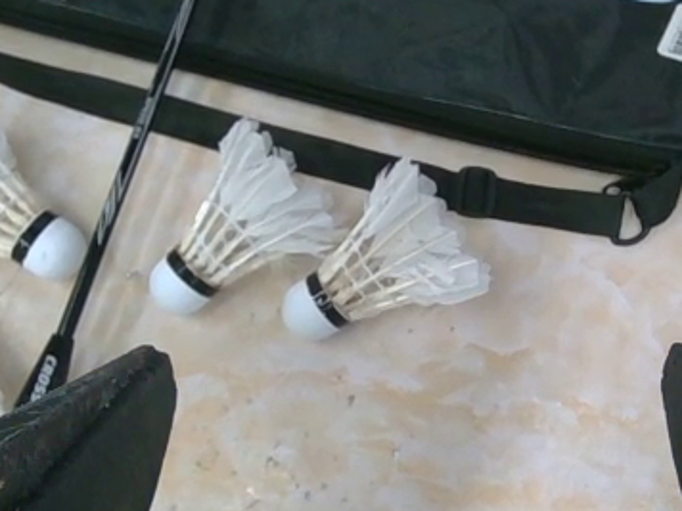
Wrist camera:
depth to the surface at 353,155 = 39 cm
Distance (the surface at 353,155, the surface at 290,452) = 14 cm
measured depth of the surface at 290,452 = 35 cm
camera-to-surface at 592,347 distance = 35 cm
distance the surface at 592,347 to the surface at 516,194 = 8 cm
